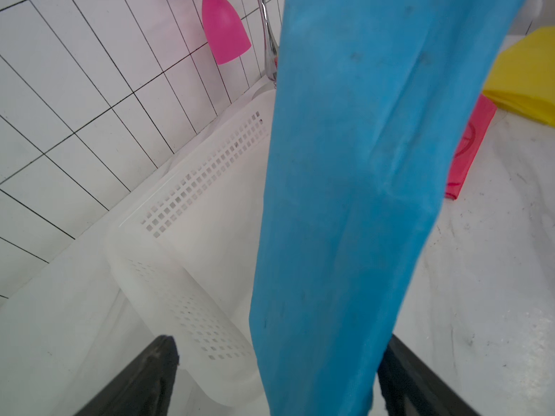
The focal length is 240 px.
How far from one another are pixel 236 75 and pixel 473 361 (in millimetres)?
688

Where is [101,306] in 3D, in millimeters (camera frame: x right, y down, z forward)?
(-264, 139, 342)

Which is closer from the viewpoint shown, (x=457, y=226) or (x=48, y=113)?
(x=457, y=226)

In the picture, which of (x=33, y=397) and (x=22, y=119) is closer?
(x=33, y=397)

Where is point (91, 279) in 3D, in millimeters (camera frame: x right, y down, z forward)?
(-309, 111, 377)

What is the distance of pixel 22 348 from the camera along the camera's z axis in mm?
326

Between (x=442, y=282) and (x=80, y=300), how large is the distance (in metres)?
0.505

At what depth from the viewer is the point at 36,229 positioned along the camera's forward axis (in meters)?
0.399

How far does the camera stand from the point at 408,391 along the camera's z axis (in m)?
0.072

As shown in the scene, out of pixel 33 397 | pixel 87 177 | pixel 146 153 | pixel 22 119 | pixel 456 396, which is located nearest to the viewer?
pixel 456 396

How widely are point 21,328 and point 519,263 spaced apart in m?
0.681

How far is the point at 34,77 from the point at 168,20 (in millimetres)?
256

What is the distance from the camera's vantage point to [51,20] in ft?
1.125

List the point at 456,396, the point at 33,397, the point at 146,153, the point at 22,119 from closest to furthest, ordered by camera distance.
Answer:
the point at 456,396
the point at 33,397
the point at 22,119
the point at 146,153

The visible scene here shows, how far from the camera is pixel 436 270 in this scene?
11.47 inches

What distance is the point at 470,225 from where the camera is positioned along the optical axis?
317 mm

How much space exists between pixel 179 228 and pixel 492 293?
39.5 centimetres

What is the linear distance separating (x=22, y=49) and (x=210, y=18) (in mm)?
301

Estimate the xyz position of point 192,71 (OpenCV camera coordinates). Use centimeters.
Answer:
(-19.7, -29.7, 53.7)

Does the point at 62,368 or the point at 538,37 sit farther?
the point at 538,37

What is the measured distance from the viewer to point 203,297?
0.996 ft

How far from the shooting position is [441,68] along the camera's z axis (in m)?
0.063

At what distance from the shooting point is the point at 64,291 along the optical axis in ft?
1.221
